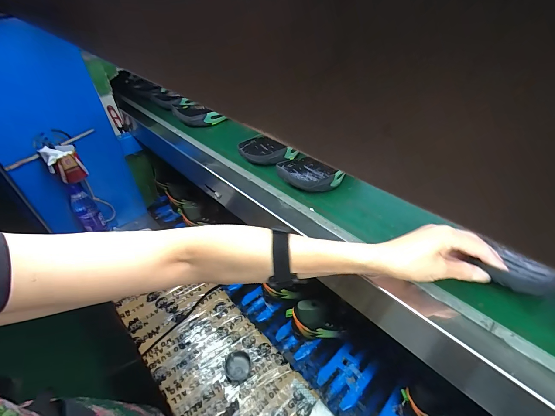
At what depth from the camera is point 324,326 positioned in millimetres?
666

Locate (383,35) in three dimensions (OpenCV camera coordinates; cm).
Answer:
(8.9, -14.5, 23.3)

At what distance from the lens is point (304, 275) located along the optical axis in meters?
0.34

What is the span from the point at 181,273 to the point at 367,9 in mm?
306

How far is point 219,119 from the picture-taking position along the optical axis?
2.436 feet

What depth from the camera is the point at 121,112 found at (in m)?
0.87

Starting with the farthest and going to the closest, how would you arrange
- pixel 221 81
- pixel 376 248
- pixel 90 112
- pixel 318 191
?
pixel 90 112 > pixel 318 191 > pixel 376 248 > pixel 221 81

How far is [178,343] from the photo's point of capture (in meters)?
0.68

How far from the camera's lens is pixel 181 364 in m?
0.64

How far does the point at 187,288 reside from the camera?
0.80 meters

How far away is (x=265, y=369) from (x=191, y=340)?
195mm

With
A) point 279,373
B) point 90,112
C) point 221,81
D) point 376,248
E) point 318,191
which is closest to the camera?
point 221,81

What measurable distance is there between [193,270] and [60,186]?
719 mm

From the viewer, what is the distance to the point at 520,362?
0.28 meters

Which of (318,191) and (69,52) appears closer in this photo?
(318,191)

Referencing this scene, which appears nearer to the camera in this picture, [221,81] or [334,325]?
[221,81]

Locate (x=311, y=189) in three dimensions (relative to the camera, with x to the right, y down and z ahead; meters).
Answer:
(0.061, -0.033, 0.506)

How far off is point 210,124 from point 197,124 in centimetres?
3.5

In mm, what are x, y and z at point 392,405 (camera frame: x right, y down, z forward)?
(248, 426, 600)

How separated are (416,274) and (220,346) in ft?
1.75

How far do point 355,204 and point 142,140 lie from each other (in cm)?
66.1

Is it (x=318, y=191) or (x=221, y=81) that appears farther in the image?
(x=318, y=191)

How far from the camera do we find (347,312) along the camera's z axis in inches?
25.54
